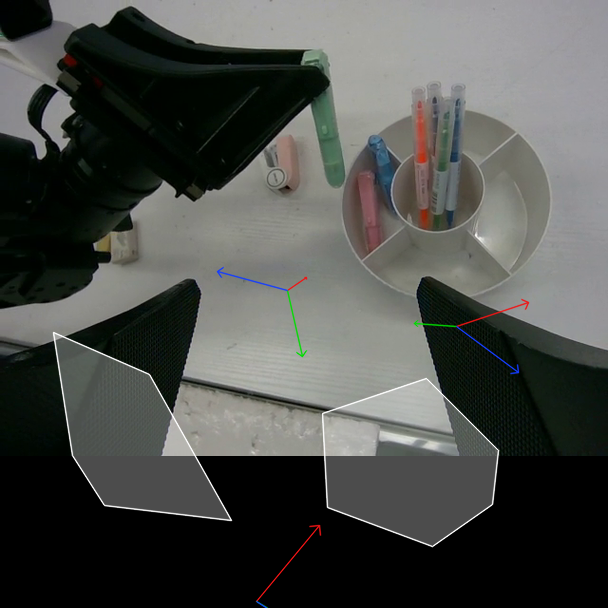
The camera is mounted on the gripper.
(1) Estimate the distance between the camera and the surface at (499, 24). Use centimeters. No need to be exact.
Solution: 38 cm
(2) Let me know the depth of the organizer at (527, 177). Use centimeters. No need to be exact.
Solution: 28 cm
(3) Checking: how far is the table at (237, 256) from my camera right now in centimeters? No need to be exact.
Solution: 43 cm
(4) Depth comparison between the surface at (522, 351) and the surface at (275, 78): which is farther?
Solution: the surface at (275, 78)
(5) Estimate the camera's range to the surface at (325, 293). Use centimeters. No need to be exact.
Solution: 39 cm
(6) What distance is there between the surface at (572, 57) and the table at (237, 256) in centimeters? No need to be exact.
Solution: 40 cm
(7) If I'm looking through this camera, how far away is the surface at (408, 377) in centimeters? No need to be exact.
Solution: 34 cm
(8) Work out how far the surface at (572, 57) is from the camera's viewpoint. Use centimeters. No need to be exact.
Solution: 35 cm
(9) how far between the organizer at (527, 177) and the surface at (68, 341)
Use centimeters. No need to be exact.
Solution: 30 cm
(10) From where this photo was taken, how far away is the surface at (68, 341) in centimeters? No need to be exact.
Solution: 9 cm
